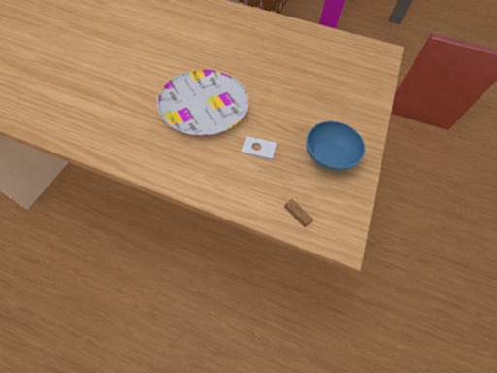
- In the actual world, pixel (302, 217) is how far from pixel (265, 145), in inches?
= 8
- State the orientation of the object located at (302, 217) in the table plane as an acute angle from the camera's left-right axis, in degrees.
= 49
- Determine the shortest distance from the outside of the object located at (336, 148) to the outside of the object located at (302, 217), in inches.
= 4
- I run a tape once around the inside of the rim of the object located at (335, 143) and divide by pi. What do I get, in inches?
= 5
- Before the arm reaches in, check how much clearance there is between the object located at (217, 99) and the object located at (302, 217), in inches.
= 9
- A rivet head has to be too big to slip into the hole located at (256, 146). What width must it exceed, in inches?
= 1
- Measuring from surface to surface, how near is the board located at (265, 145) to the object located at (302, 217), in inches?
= 5
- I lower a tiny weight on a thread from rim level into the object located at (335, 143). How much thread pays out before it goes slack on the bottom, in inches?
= 2
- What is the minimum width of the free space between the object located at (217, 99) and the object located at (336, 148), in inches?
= 7
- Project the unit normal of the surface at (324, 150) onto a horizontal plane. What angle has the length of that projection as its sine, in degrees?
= 0
